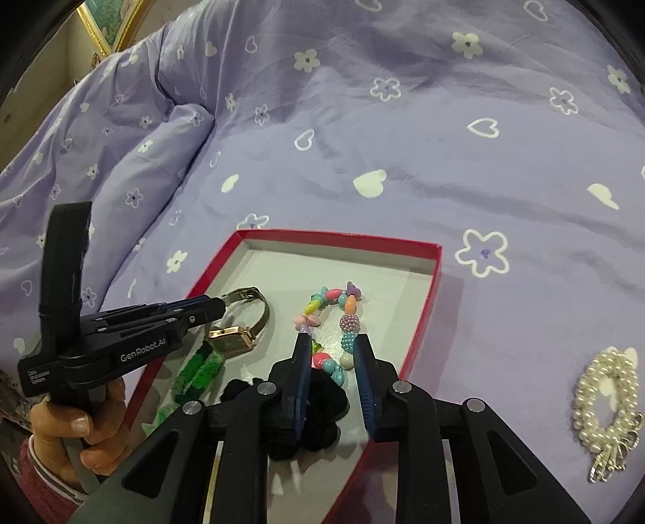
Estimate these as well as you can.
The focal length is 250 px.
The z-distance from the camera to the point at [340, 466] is 11 cm.
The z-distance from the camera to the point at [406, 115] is 24 cm.
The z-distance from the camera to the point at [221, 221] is 32 cm.
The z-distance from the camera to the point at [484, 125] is 19 cm.
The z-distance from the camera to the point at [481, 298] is 14 cm.
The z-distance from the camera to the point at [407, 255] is 16 cm.
